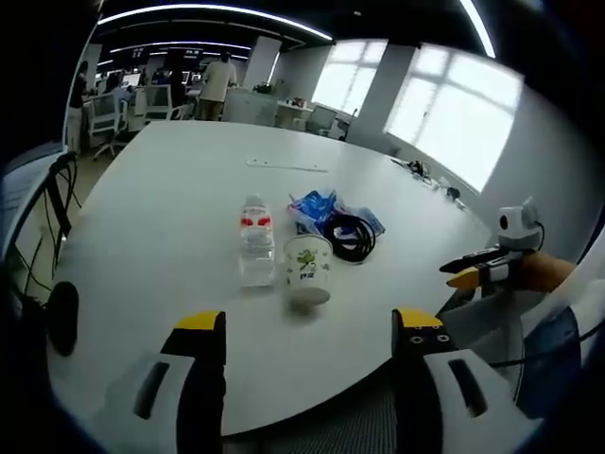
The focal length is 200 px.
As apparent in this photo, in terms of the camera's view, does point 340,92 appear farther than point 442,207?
Yes

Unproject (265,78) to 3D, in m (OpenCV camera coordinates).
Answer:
(-1.247, -4.184, 4.441)

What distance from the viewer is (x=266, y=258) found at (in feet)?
0.85

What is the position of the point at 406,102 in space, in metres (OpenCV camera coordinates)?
(1.437, -1.802, 2.266)

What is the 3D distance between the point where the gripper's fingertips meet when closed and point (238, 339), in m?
0.13

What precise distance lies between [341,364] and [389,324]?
0.11 metres

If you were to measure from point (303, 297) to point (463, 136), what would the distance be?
267.8cm

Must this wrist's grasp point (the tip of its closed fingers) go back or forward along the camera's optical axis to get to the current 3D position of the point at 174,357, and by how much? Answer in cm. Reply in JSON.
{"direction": "back", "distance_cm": 6.9}

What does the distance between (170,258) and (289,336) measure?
0.20 metres

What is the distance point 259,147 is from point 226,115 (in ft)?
3.43

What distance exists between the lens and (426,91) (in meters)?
1.95

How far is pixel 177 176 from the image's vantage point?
15.80 inches

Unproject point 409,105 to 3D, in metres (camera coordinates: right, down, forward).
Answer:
(1.461, -1.739, 2.242)

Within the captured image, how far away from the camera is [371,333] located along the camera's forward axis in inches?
9.87

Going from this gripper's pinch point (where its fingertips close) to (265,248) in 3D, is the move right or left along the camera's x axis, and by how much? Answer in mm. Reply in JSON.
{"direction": "left", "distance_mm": 55}

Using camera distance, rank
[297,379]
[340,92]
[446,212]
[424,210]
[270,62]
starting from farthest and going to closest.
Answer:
[270,62] → [340,92] → [446,212] → [424,210] → [297,379]

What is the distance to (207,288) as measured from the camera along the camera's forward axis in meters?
0.23

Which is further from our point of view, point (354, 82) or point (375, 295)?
point (354, 82)

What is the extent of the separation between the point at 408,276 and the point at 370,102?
3280 mm

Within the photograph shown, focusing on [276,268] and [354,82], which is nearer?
[276,268]

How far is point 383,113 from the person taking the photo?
2.58m

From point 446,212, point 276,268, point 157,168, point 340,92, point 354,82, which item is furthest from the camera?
point 340,92

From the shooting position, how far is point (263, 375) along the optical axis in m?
0.17

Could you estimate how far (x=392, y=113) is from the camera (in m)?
2.48

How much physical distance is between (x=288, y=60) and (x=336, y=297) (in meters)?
6.83

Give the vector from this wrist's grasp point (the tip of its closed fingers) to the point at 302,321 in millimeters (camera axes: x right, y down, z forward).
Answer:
(-7, 74, 115)

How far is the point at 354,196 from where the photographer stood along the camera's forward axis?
615 mm
